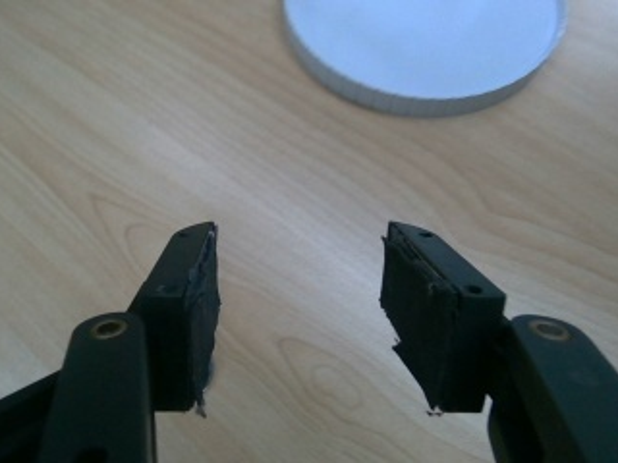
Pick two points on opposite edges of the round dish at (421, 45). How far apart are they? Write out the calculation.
True span ≈ 14.1 cm
Edges: (298, 58), (547, 58)
Apparent span = 547 − 298 = 249 px
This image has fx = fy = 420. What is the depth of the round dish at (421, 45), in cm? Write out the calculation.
Distance = focal length × true span / apparent span = 420 × 14.1 / 249 = 23.8 cm
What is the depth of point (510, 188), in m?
0.22
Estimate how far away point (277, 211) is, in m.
0.22
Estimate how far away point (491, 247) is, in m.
0.21
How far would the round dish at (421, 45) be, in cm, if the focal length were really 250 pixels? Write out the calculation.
Distance = focal length × true span / apparent span = 250 × 14.1 / 249 = 14.2 cm
